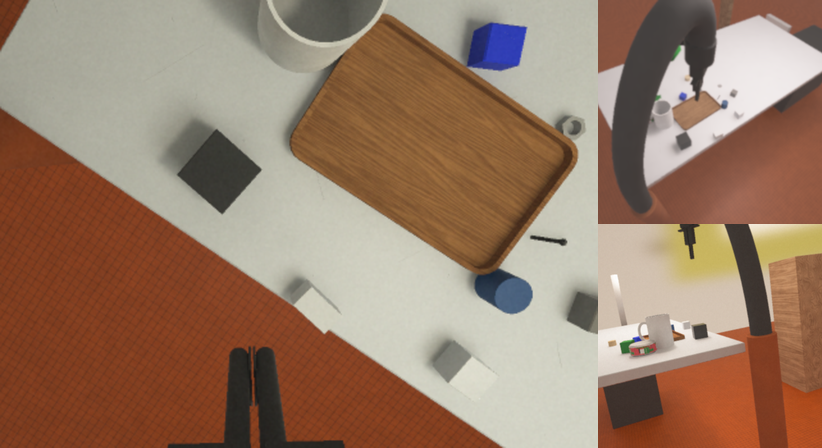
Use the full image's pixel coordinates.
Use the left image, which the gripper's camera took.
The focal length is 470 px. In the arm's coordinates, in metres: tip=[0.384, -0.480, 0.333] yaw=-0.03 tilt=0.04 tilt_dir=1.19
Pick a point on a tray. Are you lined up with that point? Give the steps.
Tray: at (433, 146)
Going straight down, the gripper lands at: (243, 222)
Gap right in the picture ≈ 0.175 m
Gap up in the picture ≈ 0.064 m
Picture right, in the arm's axes = (cos(yaw), sin(yaw)) = (cos(-0.03), sin(-0.03)) = (1.000, -0.030)
Picture up, in the arm's axes = (-sin(yaw), cos(yaw)) = (0.030, 1.000)
Move = gap right * picture right + gap up * picture up = 0.175 * (1.000, -0.030) + 0.064 * (0.030, 1.000) = (0.177, 0.059) m
Target = tip + move = (0.384, -0.480) + (0.177, 0.059) = (0.561, -0.421) m
Length of the move = sqrt(0.177^2 + 0.059^2) = 0.187 m
Lined up (within 0.02 m)? 0.187 >= 0.02, so no
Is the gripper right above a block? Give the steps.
Block: at (219, 172)
Going straight down, the gripper lands at: (243, 222)
Gap right in the picture ≈ -0.018 m
Gap up in the picture ≈ 0.050 m
Picture right, in the arm's axes = (cos(yaw), sin(yaw)) = (cos(-0.03), sin(-0.03)) = (1.000, -0.030)
Picture up, in the arm's axes = (-sin(yaw), cos(yaw)) = (0.030, 1.000)
Move = gap right * picture right + gap up * picture up = -0.018 * (1.000, -0.030) + 0.050 * (0.030, 1.000) = (-0.016, 0.051) m
Target = tip + move = (0.384, -0.480) + (-0.016, 0.051) = (0.368, -0.429) m
Length of the move = sqrt((-0.016)^2 + 0.051^2) = 0.053 m
Lined up (within 0.02 m)? 0.053 >= 0.02, so no
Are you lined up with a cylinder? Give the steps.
Cylinder: at (503, 291)
Going straight down, the gripper lands at: (243, 222)
Gap right in the picture ≈ 0.227 m
Gap up in the picture ≈ -0.063 m
Picture right, in the arm's axes = (cos(yaw), sin(yaw)) = (cos(-0.03), sin(-0.03)) = (1.000, -0.030)
Picture up, in the arm's axes = (-sin(yaw), cos(yaw)) = (0.030, 1.000)
Move = gap right * picture right + gap up * picture up = 0.227 * (1.000, -0.030) + (-0.063) * (0.030, 1.000) = (0.225, -0.070) m
Target = tip + move = (0.384, -0.480) + (0.225, -0.070) = (0.609, -0.550) m
Length of the move = sqrt(0.225^2 + (-0.070)^2) = 0.236 m
Lined up (within 0.02 m)? 0.236 >= 0.02, so no
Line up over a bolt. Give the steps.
Bolt: at (550, 239)
Going straight down, the gripper lands at: (243, 222)
Gap right in the picture ≈ 0.285 m
Gap up in the picture ≈ -0.025 m
Picture right, in the arm's axes = (cos(yaw), sin(yaw)) = (cos(-0.03), sin(-0.03)) = (1.000, -0.030)
Picture up, in the arm's axes = (-sin(yaw), cos(yaw)) = (0.030, 1.000)
Move = gap right * picture right + gap up * picture up = 0.285 * (1.000, -0.030) + (-0.025) * (0.030, 1.000) = (0.284, -0.034) m
Target = tip + move = (0.384, -0.480) + (0.284, -0.034) = (0.668, -0.514) m
Length of the move = sqrt(0.284^2 + (-0.034)^2) = 0.286 m
Lined up before moving (within 0.02 m)? 0.286 >= 0.02, so no
